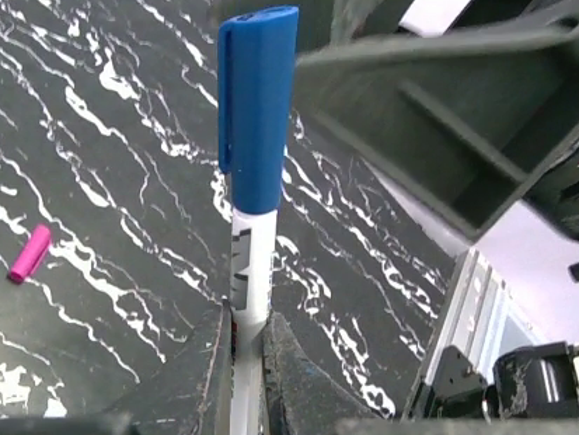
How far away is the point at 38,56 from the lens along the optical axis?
457 millimetres

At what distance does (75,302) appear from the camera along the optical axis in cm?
36.9

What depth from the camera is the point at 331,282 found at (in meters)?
0.553

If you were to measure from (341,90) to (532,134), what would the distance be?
2.55 inches

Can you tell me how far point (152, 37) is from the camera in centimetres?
56.6

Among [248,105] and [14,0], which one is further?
[14,0]

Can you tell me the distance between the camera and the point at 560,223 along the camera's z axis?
272mm

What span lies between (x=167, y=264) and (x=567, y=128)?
32.8 cm

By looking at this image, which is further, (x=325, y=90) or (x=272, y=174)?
(x=325, y=90)

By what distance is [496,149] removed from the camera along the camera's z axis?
0.179 metres

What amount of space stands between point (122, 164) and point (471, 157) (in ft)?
1.125

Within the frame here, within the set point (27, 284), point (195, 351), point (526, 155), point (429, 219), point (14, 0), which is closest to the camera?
point (195, 351)

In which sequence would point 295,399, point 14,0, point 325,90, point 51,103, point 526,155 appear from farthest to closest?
1. point 14,0
2. point 51,103
3. point 526,155
4. point 325,90
5. point 295,399

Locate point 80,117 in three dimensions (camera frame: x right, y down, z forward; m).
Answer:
(-0.174, -0.083, 0.454)

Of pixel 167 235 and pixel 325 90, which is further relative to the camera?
pixel 167 235

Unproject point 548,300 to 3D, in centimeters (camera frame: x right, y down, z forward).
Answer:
(35.3, 11.5, 76.6)

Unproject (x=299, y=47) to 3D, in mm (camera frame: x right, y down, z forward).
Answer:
(4, -73, 244)

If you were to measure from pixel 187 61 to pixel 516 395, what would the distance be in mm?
448

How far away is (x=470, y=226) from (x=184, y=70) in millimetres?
456

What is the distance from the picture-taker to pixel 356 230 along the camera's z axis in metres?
0.625

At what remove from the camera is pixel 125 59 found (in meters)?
0.524

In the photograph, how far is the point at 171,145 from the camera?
505 mm
